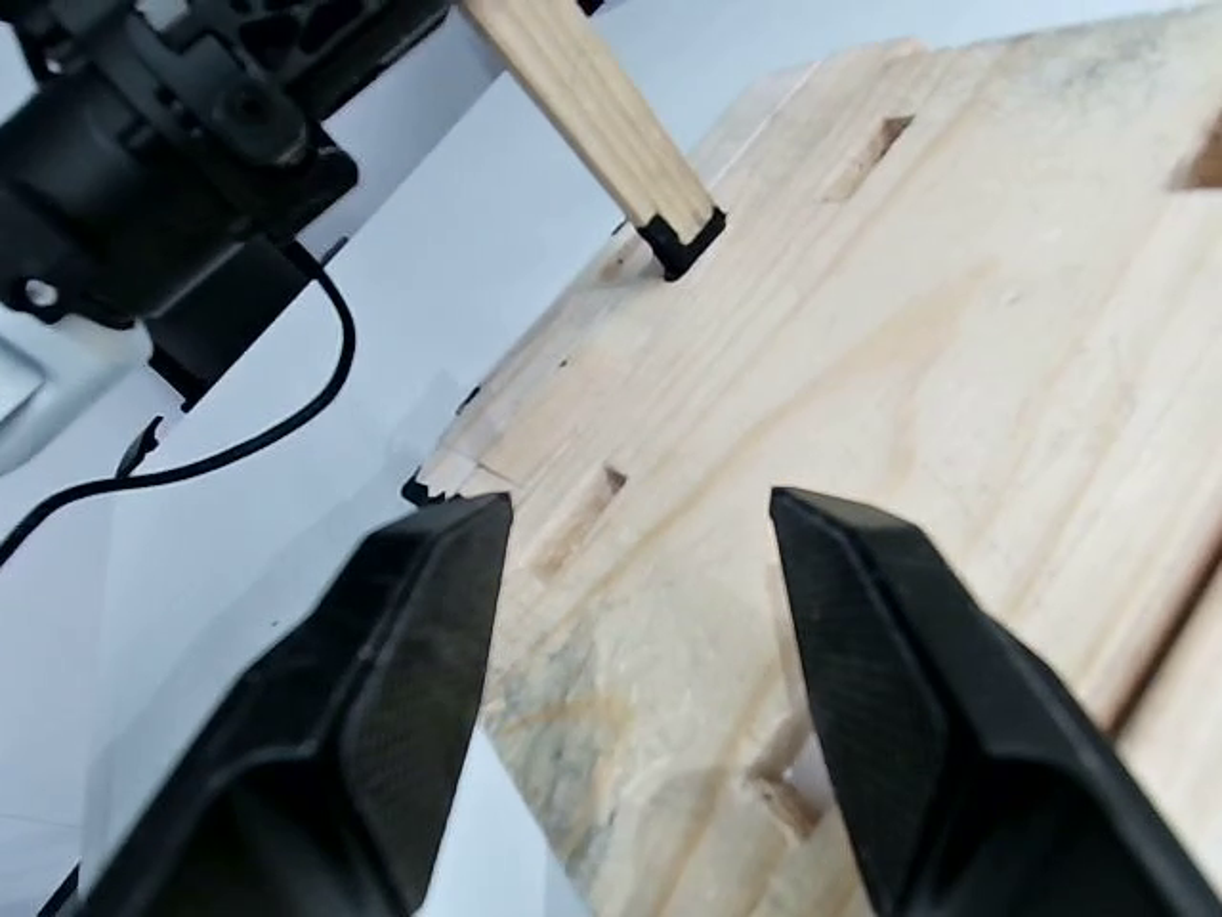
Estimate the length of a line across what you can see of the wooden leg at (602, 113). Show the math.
True span ≈ 2.7 cm
Endpoints: (568, 140), (636, 88)
Span in the image = √((636 − 568)² + (140 − 88)²) = 86 px
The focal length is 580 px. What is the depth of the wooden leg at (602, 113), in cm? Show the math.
Depth = focal length × true span ÷ span in the image = 580 × 2.7 ÷ 86 = 18.2 cm
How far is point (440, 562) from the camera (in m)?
0.07
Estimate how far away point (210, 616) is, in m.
0.31
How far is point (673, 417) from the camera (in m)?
0.16
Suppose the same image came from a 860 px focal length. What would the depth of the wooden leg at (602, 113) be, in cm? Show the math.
Depth = focal length × true span ÷ span in the image = 860 × 2.7 ÷ 86 = 27.0 cm
